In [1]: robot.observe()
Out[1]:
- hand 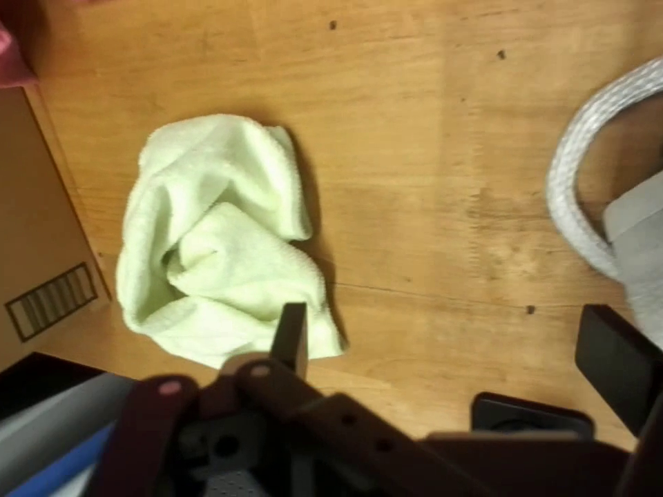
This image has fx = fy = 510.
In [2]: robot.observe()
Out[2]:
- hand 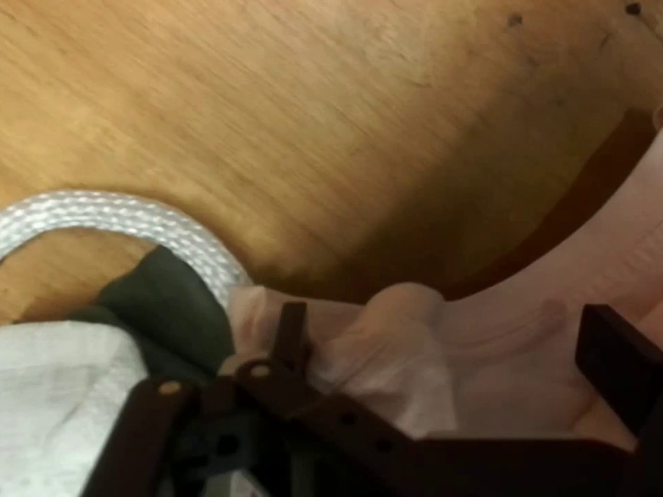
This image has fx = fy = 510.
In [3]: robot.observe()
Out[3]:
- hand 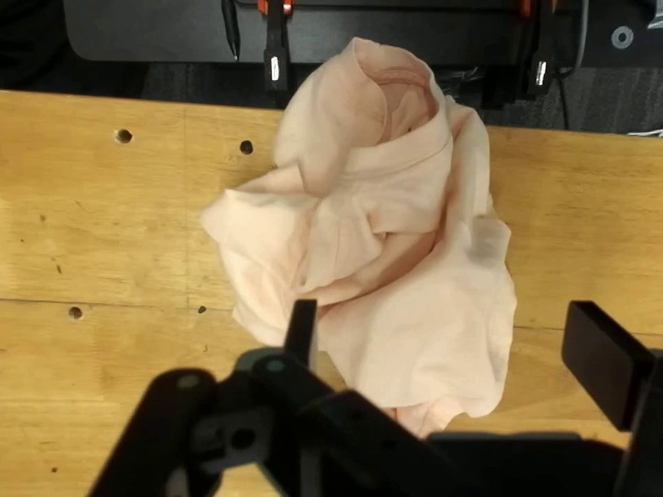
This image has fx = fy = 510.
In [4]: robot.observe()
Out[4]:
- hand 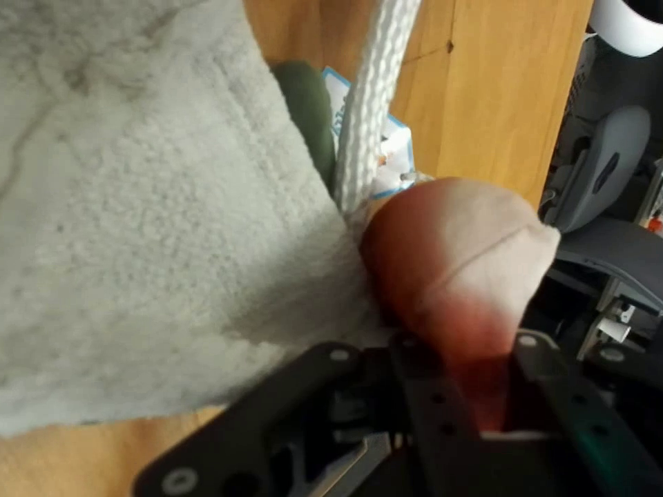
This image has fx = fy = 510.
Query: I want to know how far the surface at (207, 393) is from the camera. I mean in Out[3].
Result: 10.4 centimetres
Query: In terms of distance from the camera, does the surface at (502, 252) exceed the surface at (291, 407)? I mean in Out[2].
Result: yes
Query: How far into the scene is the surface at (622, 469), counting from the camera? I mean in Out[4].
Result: 7.6 centimetres
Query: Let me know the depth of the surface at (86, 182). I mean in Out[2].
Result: 18.8 centimetres
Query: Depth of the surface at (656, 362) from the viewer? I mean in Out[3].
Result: 11.3 centimetres
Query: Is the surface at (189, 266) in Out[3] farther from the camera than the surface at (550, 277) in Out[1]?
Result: yes
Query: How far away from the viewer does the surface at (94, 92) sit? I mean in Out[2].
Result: 18.2 centimetres
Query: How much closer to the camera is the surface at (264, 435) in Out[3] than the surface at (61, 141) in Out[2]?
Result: 7.9 centimetres
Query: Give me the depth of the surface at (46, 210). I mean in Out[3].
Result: 35.7 centimetres
